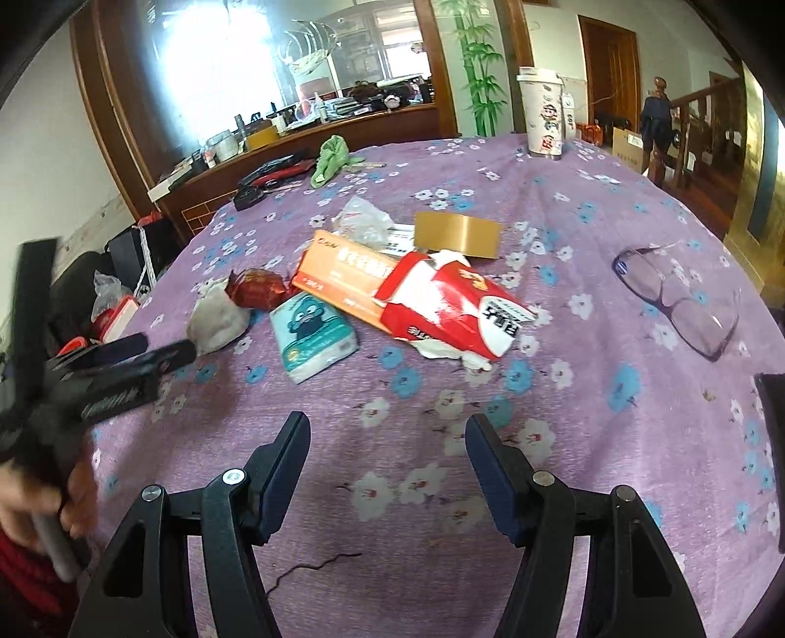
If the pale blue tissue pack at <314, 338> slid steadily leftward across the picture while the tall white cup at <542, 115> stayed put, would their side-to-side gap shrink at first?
no
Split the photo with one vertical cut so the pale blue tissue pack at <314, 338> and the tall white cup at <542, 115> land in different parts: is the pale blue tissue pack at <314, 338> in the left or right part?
left
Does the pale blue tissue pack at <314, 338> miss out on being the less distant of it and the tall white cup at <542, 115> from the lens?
no
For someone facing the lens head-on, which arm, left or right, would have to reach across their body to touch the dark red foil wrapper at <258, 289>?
left
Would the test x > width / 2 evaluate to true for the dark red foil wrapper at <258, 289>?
no
